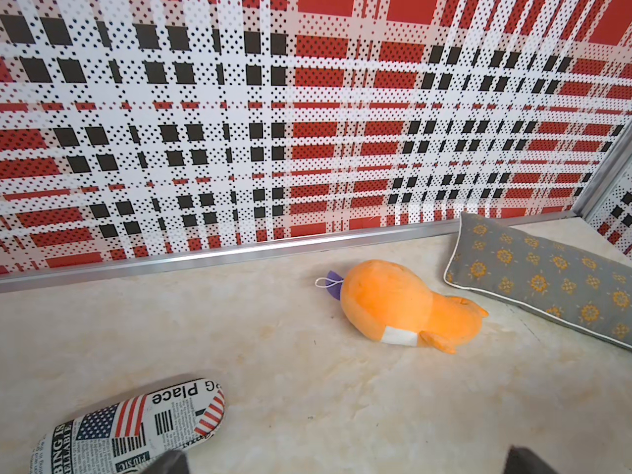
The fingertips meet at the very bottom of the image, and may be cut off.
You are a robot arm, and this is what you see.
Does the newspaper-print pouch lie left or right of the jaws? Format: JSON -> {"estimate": "left"}
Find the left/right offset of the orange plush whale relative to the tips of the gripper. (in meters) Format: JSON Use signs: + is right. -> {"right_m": 0.060}
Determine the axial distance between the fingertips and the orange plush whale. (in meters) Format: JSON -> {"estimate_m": 0.281}
